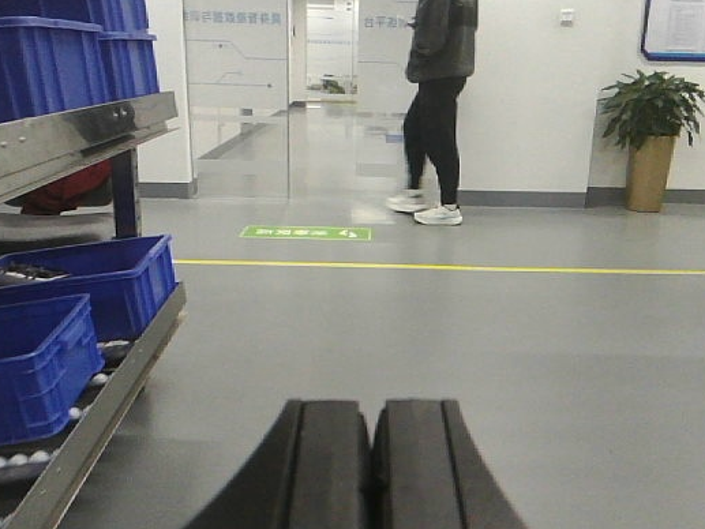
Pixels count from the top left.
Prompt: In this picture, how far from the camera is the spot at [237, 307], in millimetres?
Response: 2701mm

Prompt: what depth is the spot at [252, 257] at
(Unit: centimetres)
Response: 336.2cm

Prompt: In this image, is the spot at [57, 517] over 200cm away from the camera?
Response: no

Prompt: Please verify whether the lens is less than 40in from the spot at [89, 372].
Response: no

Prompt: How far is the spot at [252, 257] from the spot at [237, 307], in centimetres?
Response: 69.4cm

